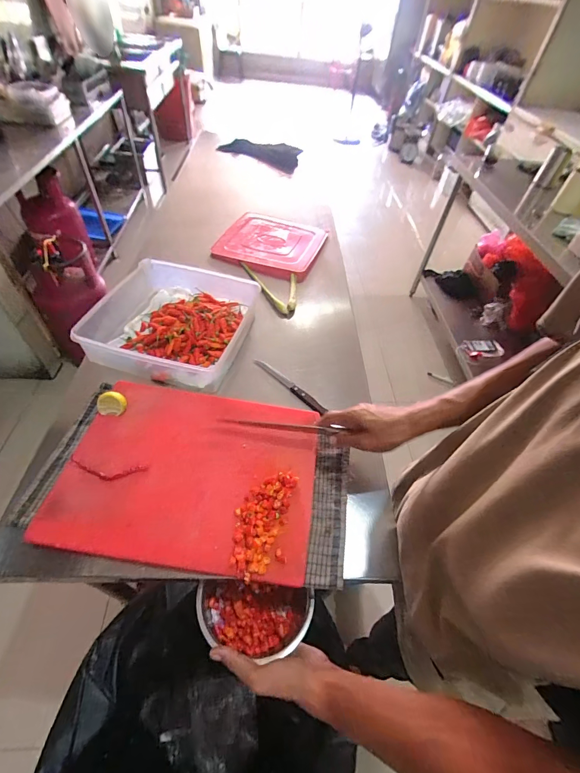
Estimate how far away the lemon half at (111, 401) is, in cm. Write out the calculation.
Edge pixels: (96, 403), (127, 403)
True span parallel to the image plane ~ 5.5 cm
Apparent span = 127 - 96 = 31 px
Focal length ~ 340 px
Depth = focal length * true span / apparent span = 340 * 5.5 / 31 = 60.3 cm
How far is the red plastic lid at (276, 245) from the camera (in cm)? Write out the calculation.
Edge pixels: (221, 235), (316, 258)
True span parallel to the image plane ~ 30.9 cm
Apparent span = sqrt((316 - 221)**2 + (258 - 235)**2) = 98 px
Depth = focal length * true span / apparent span = 340 * 30.9 / 98 = 107.2 cm
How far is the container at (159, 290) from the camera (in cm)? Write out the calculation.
Edge pixels: (82, 318), (236, 357)
True span parallel to the image plane ~ 34.9 cm
Apparent span = sqrt((236 - 82)**2 + (357 - 318)**2) = 159 px
Depth = focal length * true span / apparent span = 340 * 34.9 / 159 = 74.6 cm
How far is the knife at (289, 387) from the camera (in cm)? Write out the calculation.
Edge pixels: (257, 360), (324, 413)
True span parallel to the image plane ~ 17.7 cm
Apparent span = sqrt((324 - 257)**2 + (413 - 360)**2) = 85 px
Depth = focal length * true span / apparent span = 340 * 17.7 / 85 = 70.8 cm
